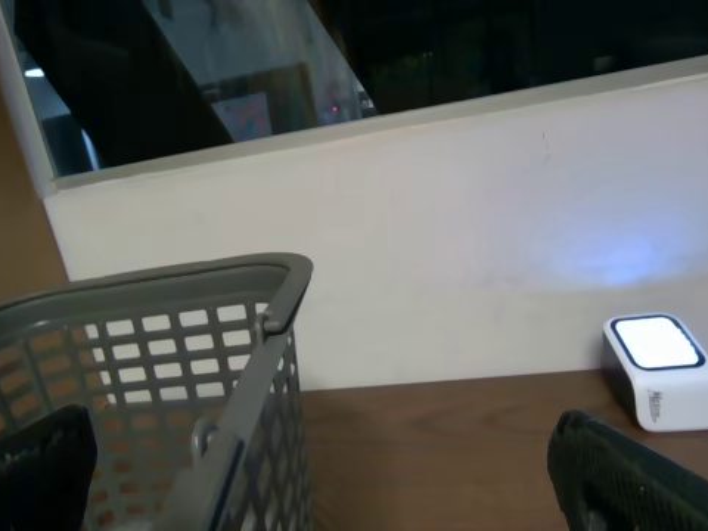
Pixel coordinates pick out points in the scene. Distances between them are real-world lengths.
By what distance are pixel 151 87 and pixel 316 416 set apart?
1.703ft

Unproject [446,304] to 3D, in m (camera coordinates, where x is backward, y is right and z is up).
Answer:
(-0.670, 0.125, -0.054)

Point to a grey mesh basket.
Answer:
[185, 368]

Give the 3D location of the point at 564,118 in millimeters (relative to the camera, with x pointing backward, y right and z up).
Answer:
(-589, 250, 176)

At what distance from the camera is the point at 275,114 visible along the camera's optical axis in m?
0.657

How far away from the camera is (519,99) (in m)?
0.608

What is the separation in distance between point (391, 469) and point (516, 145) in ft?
1.352

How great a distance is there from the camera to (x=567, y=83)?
24.08 inches

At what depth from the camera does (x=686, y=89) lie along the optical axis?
57.0cm

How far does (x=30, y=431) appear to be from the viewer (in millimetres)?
75

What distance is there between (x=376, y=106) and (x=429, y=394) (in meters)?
0.398

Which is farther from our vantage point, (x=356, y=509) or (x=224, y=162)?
(x=224, y=162)

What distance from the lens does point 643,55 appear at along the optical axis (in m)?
0.604

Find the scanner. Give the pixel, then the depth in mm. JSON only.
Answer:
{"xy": [667, 368], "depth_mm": 532}

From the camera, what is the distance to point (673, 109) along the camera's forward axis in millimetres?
577

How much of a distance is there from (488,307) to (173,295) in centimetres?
43.3

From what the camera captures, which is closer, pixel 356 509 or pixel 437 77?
pixel 356 509

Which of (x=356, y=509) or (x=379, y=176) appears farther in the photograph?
(x=379, y=176)

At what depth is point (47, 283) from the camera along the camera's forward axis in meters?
0.661
